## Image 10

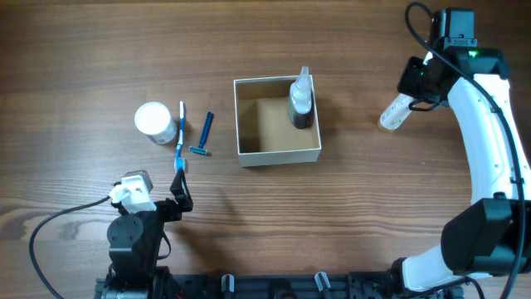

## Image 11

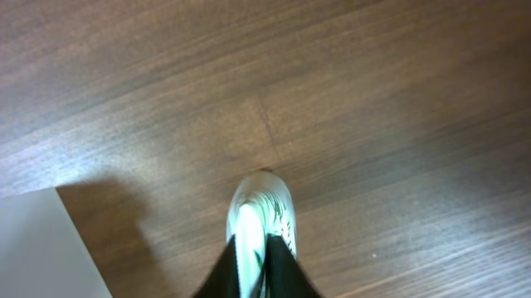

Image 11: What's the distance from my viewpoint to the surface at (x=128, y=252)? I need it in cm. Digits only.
27.5
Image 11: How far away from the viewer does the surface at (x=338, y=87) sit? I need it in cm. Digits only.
26.5
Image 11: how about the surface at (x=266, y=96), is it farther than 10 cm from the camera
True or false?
true
